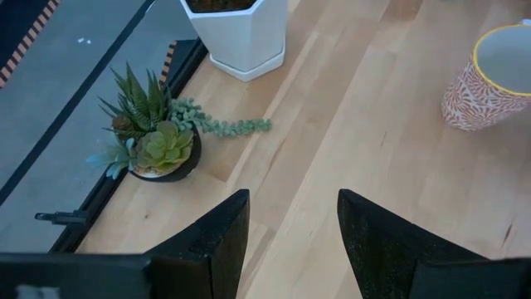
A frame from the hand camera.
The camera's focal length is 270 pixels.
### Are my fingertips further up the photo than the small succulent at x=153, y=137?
Nope.

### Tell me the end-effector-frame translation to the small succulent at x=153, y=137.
It's 14.2 centimeters left, 3.4 centimeters down and 20.0 centimeters forward.

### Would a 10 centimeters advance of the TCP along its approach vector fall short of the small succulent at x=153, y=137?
yep

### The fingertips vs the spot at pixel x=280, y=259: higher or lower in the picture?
The fingertips are higher in the picture.

